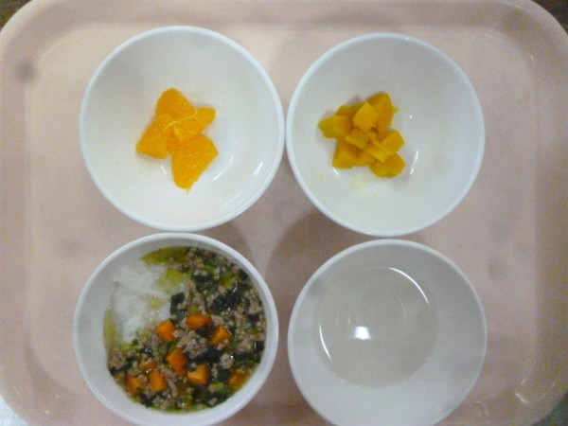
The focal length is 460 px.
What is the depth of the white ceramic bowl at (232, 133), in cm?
29.8
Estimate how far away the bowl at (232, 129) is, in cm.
29.8
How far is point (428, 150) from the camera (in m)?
0.274
